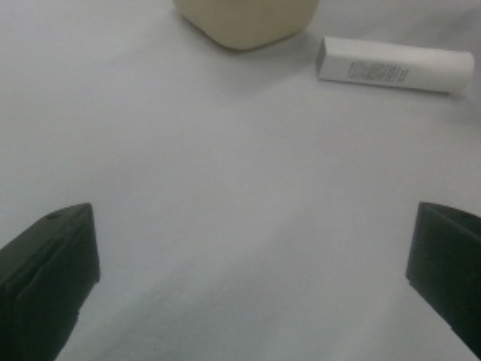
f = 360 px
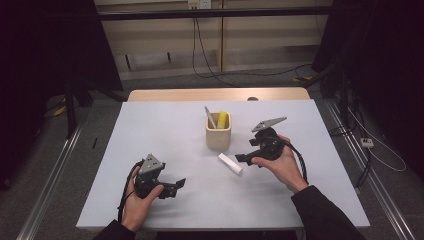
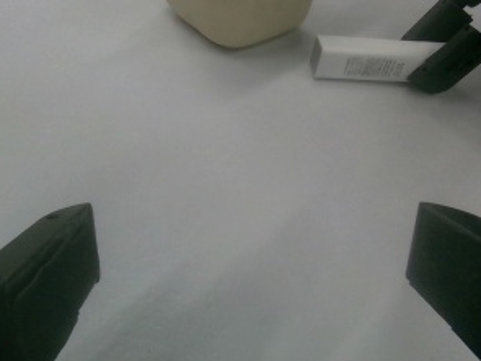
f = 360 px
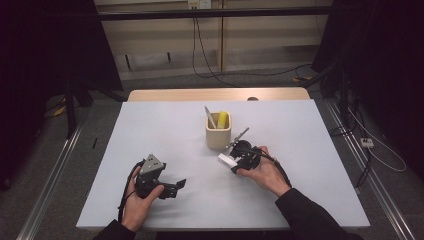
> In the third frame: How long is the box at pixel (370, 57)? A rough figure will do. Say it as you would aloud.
sixty-five millimetres
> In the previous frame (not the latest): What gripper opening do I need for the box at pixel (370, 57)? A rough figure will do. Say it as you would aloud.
twenty-four millimetres
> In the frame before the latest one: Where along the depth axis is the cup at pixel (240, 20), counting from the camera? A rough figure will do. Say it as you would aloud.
two hundred three millimetres
